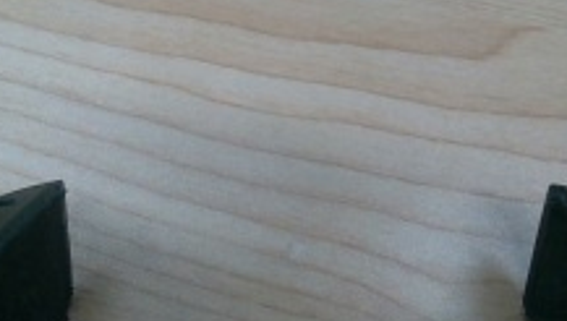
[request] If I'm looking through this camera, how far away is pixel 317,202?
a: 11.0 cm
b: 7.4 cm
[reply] a
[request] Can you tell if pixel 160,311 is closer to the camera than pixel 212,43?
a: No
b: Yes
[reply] b
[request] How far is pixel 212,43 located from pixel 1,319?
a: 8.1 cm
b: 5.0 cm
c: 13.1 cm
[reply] a
